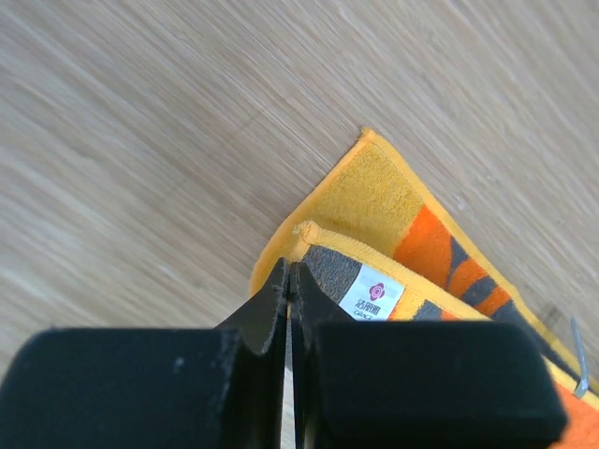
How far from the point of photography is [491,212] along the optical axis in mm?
281

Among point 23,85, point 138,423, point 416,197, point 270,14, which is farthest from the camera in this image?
point 416,197

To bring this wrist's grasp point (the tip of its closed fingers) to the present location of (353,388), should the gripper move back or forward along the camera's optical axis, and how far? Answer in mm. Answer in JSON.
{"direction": "back", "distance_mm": 115}

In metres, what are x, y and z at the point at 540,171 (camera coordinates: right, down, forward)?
(0.191, -0.044, 0.289)

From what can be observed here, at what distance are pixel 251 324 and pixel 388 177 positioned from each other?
0.194 m

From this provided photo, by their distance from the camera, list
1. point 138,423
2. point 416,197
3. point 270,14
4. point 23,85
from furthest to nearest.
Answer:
point 416,197, point 270,14, point 23,85, point 138,423

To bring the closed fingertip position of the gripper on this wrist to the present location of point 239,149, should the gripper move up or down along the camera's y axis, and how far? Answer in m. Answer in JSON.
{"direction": "up", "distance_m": 0.066}

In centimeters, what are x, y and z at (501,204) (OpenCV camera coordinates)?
(15.5, -1.7, 28.2)

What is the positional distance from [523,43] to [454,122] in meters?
0.086

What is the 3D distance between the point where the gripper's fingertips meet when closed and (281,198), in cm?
9.6

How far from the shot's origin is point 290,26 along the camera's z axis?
0.231 meters

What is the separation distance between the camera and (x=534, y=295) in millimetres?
298

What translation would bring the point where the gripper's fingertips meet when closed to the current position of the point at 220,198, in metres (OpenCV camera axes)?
(-0.046, -0.035, 0.079)

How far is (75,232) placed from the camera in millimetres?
210

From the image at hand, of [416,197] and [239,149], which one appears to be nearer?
[239,149]

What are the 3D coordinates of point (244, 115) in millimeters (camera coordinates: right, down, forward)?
(-35, -69, 228)

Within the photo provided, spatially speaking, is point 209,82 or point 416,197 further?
point 416,197

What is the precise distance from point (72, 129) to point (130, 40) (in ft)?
0.199

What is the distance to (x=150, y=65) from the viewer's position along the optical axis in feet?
0.697

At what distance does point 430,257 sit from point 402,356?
0.252 metres

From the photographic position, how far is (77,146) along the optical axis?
20.6 centimetres

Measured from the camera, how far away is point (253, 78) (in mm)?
228

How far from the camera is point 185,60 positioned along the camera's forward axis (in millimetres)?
217

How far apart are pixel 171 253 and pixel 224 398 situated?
0.655 feet

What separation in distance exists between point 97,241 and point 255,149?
0.108m

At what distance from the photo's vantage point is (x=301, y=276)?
0.126m

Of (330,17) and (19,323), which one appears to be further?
(330,17)
